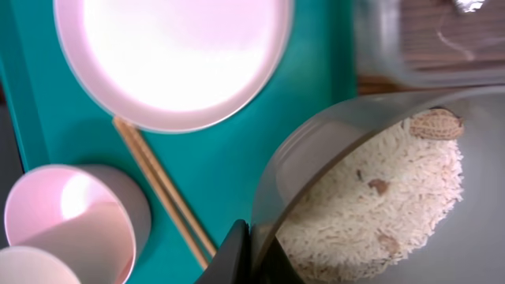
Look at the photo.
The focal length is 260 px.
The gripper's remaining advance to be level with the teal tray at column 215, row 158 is 13.1 centimeters.
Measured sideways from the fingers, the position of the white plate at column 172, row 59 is 6.7 centimeters to the left.
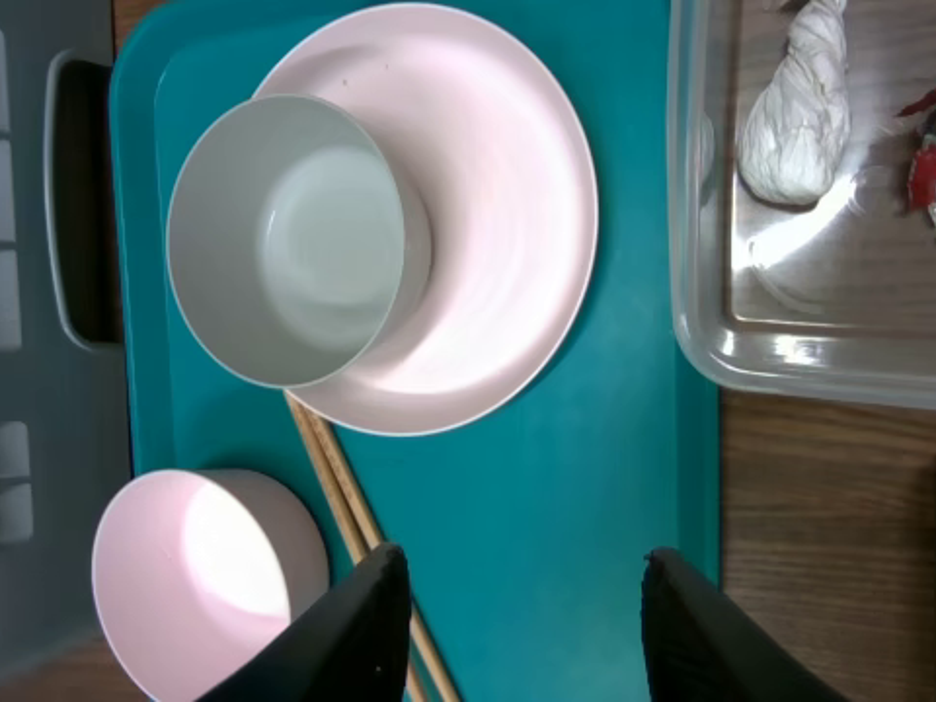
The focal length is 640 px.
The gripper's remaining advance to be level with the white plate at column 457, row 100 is 23.1 centimeters.
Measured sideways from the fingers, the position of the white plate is 3.1 centimeters to the left.
